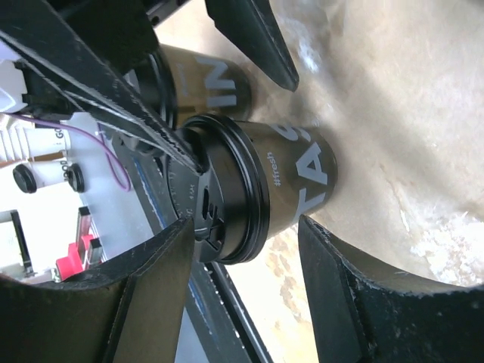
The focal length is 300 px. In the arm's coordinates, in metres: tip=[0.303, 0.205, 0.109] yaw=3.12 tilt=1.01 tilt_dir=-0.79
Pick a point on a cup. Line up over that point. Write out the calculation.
Cup: pixel (271, 174)
Spot straight below the gripper: (248, 220)
Error right in the picture: about -0.001 m
Error up in the picture: about 0.021 m
Picture right, in the arm's axes = (cos(yaw), sin(yaw)) = (cos(3.12), sin(3.12)) = (-1.000, 0.022)
Picture up, in the arm's axes = (-sin(yaw), cos(yaw)) = (-0.022, -1.000)
Move = error right * picture right + error up * picture up = -0.001 * (-1.000, 0.022) + 0.021 * (-0.022, -1.000) = (0.001, -0.021) m
Target = tip + move = (0.303, 0.205) + (0.001, -0.021) = (0.304, 0.184) m
Length of the move = sqrt(0.001^2 + (-0.021)^2) = 0.021 m
Lined up already (within 0.02 m)? 0.021 >= 0.02, so no
